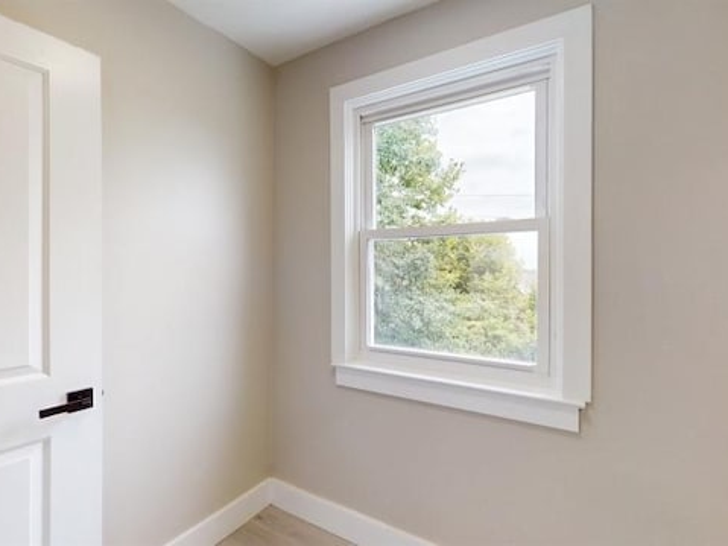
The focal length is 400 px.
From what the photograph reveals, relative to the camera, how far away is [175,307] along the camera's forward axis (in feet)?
5.64

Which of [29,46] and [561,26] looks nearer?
[29,46]

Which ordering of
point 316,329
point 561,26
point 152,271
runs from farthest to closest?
point 316,329, point 152,271, point 561,26

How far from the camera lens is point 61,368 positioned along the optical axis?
1.20 meters

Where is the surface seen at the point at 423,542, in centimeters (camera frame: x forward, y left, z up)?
(169, -25, -113)

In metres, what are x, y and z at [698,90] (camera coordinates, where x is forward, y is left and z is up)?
(1.18, -0.99, 0.54)

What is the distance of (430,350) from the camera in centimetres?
177

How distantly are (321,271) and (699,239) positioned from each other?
146 cm

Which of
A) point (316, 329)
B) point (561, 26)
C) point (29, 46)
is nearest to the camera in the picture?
point (29, 46)

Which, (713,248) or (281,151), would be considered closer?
(713,248)

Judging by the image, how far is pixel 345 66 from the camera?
1905 millimetres

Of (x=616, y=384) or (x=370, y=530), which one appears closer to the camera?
(x=616, y=384)

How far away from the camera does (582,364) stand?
1352mm

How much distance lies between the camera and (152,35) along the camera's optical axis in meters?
1.62

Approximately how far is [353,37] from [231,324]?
1477 mm

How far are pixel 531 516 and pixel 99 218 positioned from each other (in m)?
1.81

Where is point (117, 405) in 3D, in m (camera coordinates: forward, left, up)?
(1.52, 0.92, -0.50)

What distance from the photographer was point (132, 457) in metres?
1.57

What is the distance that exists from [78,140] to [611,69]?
5.58ft

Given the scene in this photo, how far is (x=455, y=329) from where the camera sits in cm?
171

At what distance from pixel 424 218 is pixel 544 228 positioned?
20.1 inches

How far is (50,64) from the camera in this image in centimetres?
118

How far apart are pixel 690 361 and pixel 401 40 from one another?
1600mm
